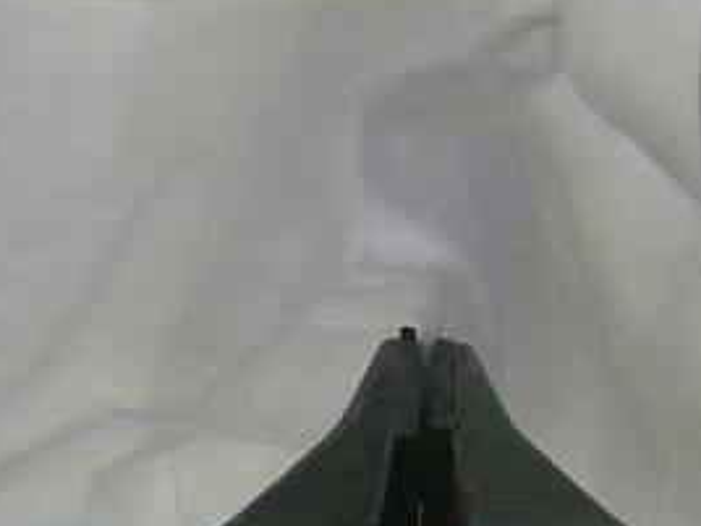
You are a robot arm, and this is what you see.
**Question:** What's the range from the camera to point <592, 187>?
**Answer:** That's 281mm.

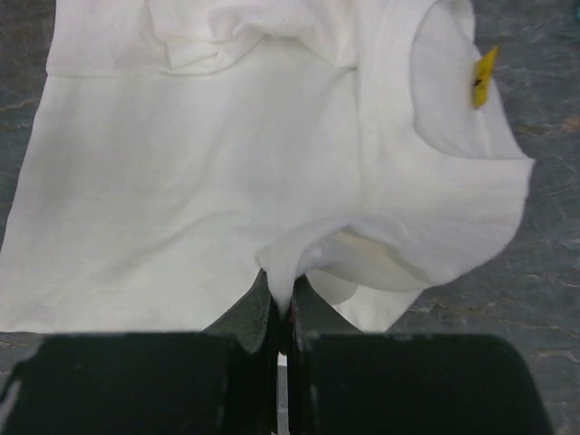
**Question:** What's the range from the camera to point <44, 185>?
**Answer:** That's 322mm.

